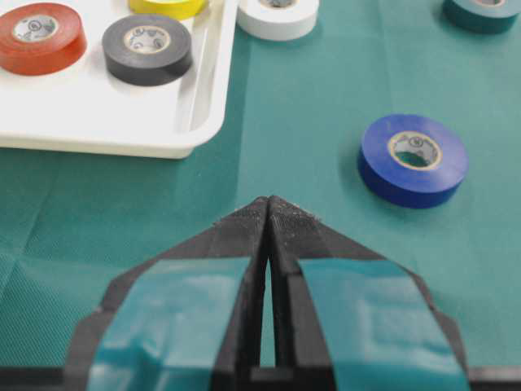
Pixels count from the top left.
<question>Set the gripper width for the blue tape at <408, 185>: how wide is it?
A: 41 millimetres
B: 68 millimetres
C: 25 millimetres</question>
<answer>B</answer>
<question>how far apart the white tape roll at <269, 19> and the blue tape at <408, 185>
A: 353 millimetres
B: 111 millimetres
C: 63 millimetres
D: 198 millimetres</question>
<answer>D</answer>
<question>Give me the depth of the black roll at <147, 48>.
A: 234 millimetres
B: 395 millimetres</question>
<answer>B</answer>
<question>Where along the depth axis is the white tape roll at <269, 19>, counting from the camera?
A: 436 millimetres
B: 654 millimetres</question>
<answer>A</answer>
